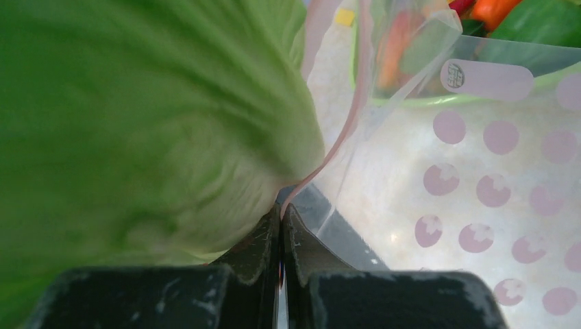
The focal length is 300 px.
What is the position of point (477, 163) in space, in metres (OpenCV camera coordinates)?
(0.220, -0.004, 0.345)

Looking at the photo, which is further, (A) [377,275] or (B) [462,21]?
(B) [462,21]

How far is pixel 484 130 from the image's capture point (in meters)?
0.34

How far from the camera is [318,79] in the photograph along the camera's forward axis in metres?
0.59

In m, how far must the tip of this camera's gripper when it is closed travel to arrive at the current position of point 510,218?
0.29

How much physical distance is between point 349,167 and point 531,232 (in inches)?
9.85

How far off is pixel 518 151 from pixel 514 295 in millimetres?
149

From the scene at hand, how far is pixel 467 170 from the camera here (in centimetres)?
35.3

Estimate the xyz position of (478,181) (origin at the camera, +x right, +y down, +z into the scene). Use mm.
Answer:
(219, 17, 343)

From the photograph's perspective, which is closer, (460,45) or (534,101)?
(534,101)

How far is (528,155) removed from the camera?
311 mm

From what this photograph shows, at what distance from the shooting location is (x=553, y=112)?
0.959ft

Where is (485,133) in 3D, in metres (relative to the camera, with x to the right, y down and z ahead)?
(0.223, -0.038, 0.336)

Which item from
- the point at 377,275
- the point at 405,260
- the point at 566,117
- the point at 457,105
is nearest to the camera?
the point at 377,275

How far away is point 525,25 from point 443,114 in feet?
0.40

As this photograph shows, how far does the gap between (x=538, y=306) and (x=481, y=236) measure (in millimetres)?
77

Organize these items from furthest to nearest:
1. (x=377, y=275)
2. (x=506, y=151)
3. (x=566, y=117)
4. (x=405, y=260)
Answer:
1. (x=405, y=260)
2. (x=506, y=151)
3. (x=566, y=117)
4. (x=377, y=275)

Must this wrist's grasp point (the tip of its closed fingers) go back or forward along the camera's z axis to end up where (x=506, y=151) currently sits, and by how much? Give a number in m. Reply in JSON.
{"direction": "forward", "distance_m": 0.174}

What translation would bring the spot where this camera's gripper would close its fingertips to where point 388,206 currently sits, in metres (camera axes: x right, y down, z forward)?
(0.144, 0.037, 0.275)

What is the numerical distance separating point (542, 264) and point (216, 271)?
36.5cm

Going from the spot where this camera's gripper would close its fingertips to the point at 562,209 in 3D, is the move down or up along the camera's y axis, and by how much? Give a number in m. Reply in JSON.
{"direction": "down", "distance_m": 0.021}

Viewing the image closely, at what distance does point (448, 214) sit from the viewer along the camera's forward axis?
35.9 cm

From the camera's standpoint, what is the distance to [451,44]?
1.101ft

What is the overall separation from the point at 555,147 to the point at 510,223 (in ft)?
0.29

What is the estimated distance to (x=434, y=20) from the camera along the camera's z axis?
335mm

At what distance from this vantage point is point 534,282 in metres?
0.28

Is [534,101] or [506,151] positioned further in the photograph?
[506,151]
